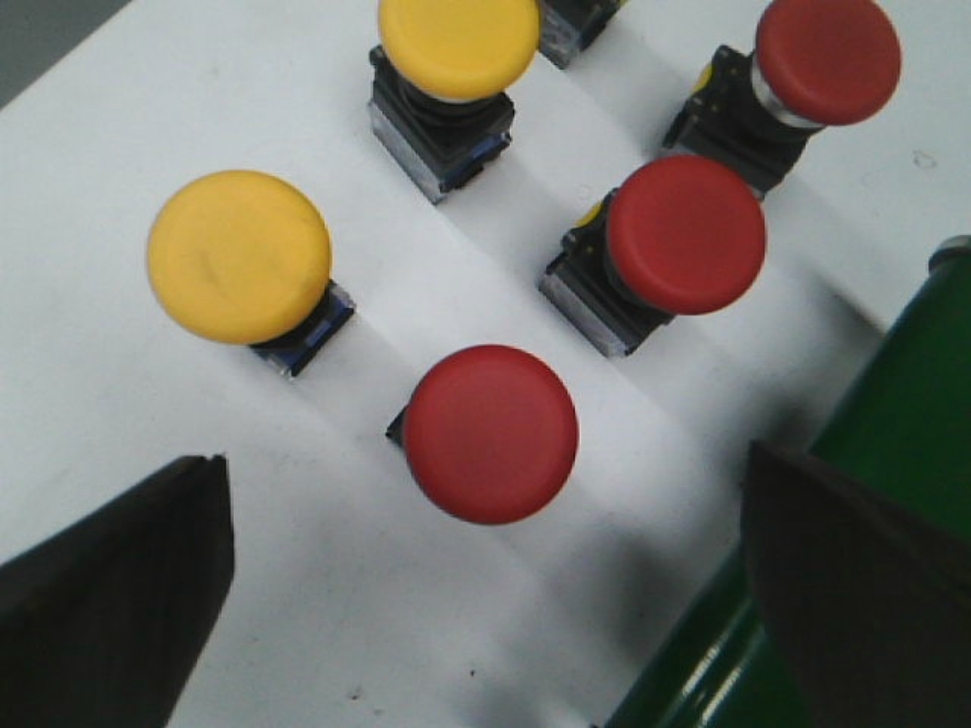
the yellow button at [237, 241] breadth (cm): 3.8
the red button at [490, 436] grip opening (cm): 3.8
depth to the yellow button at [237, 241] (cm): 16.1
